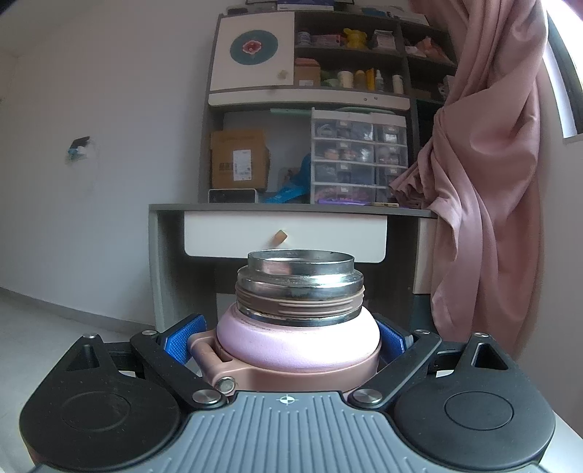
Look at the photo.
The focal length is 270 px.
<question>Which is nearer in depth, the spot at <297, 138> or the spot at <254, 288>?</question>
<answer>The spot at <254, 288> is nearer the lens.</answer>
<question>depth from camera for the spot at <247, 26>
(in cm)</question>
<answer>Approximately 104.7 cm.</answer>
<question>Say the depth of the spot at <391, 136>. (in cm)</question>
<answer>Somewhere near 102.9 cm.</answer>
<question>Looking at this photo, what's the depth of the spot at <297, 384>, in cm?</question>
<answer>About 9.8 cm.</answer>
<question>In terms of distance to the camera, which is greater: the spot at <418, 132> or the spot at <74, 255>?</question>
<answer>The spot at <74, 255>, by depth.</answer>
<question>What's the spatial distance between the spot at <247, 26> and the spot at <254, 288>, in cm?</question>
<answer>My estimate is 150.1 cm.</answer>
